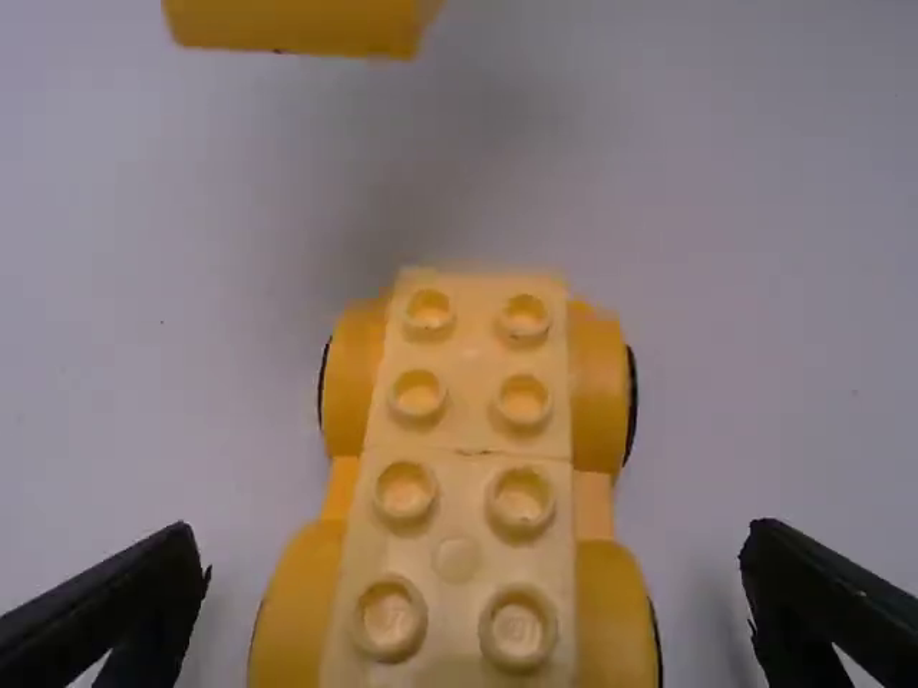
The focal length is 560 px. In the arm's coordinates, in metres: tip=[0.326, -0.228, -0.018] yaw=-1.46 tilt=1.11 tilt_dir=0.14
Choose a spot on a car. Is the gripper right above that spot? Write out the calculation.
Car: at (456, 502)
Where the gripper would land: (474, 552)
Error right in the image ≈ -0.001 m
Error up in the image ≈ 0.001 m
Image right, in the arm's axes = (cos(yaw), sin(yaw)) = (cos(-1.46), sin(-1.46)) = (0.111, -0.994)
Image up, in the arm's axes = (-sin(yaw), cos(yaw)) = (0.994, 0.111)
Move = error right · image right + error up · image up = -0.001 · (0.111, -0.994) + 0.001 · (0.994, 0.111) = (0.001, 0.001) m
Target = tip + move = (0.326, -0.228) + (0.001, 0.001) = (0.327, -0.227) m
Length of the move = √(0.001² + 0.001²) = 0.001 m
Lined up (within 0.02 m)? 0.001 < 0.02, so yes
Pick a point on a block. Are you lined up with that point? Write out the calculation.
Block: at (293, 25)
Where the gripper would land: (474, 552)
Error right in the image ≈ -0.019 m
Error up in the image ≈ 0.047 m
Image right, in the arm's axes = (cos(yaw), sin(yaw)) = (cos(-1.46), sin(-1.46)) = (0.111, -0.994)
Image up, in the arm's axes = (-sin(yaw), cos(yaw)) = (0.994, 0.111)
Move = error right · image right + error up · image up = -0.019 · (0.111, -0.994) + 0.047 · (0.994, 0.111) = (0.045, 0.024) m
Target = tip + move = (0.326, -0.228) + (0.045, 0.024) = (0.371, -0.204) m
Length of the move = √(0.045² + 0.024²) = 0.051 m
Lined up (within 0.02 m)? 0.051 ≥ 0.02, so no
